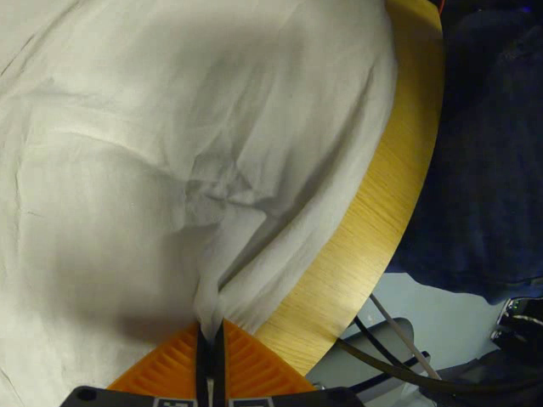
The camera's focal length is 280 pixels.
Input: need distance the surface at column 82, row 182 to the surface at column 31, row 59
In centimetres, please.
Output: ~10.9cm
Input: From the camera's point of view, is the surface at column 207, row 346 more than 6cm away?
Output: yes
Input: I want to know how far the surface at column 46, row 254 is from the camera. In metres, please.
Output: 0.106m from the camera.
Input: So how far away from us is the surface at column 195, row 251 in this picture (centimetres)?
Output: Somewhere near 13.1cm.
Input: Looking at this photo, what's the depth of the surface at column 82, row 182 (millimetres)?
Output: About 115mm.
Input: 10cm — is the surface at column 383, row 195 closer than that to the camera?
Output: no
